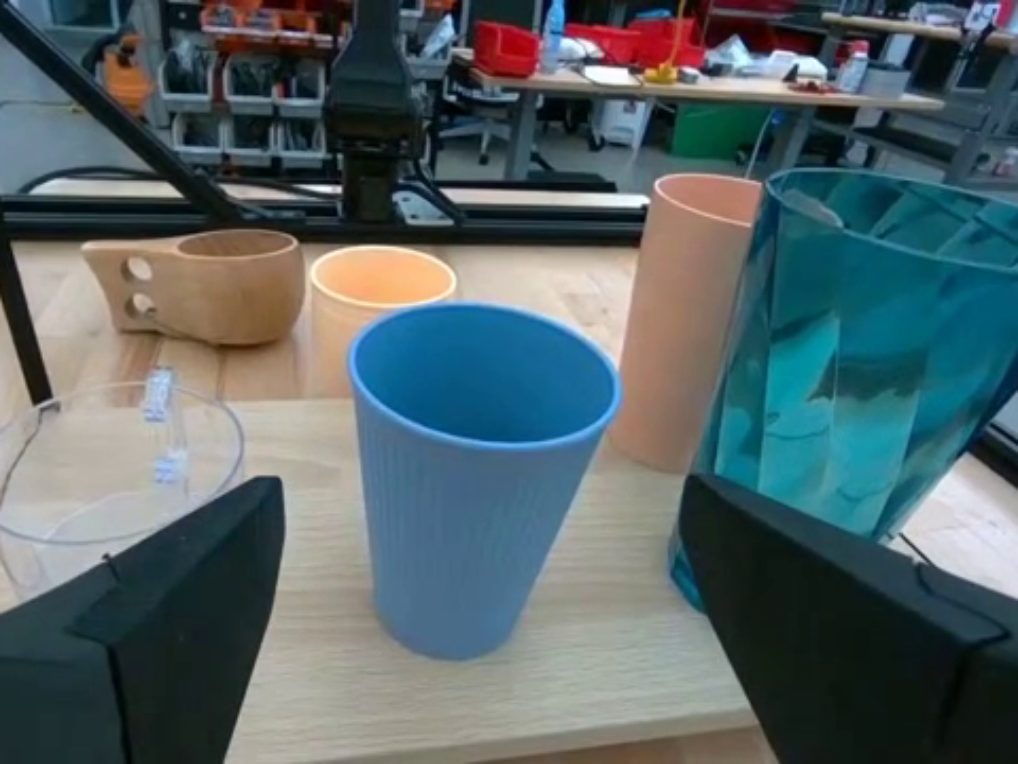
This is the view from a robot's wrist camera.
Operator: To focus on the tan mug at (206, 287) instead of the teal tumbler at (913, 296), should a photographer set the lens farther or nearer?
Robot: farther
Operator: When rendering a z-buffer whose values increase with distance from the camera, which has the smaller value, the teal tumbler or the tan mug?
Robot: the teal tumbler
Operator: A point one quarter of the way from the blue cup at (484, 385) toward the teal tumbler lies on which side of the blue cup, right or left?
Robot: right
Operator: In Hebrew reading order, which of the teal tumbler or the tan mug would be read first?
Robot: the teal tumbler
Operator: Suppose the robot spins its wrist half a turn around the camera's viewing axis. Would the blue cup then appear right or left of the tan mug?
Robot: left
